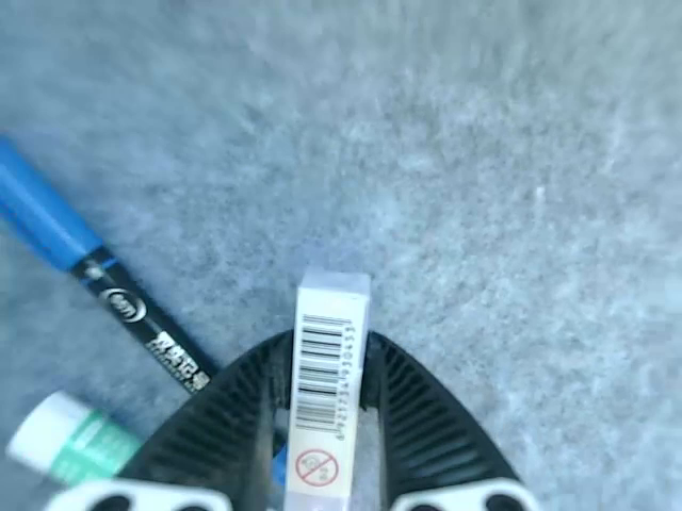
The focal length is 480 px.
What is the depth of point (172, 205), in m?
0.13
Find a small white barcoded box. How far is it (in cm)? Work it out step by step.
Position in the image: (327, 375)
Edge pixels: (291, 390), (359, 394)
Apparent span = sqrt((359 - 291)^2 + (394 - 390)^2) = 68 px
True span ≈ 1.7 cm
Depth = focal length * true span / apparent span = 480 * 1.7 / 68 = 12.0 cm
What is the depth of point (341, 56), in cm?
11.5
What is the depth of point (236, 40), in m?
0.12
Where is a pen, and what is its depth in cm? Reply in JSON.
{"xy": [75, 240], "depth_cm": 12.1}
